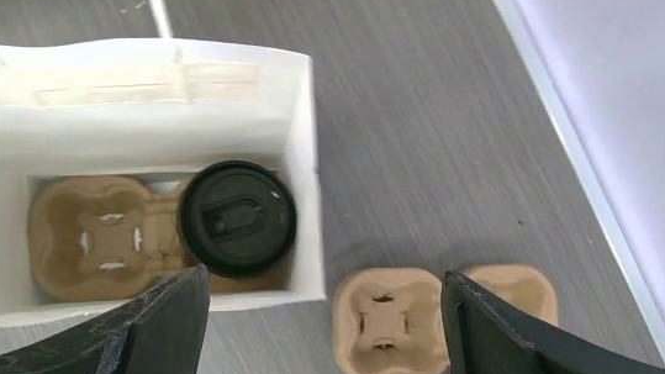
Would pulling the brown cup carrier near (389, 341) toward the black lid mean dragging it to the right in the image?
no

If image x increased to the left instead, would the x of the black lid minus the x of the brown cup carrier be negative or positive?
positive

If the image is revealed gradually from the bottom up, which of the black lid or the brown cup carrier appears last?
the black lid

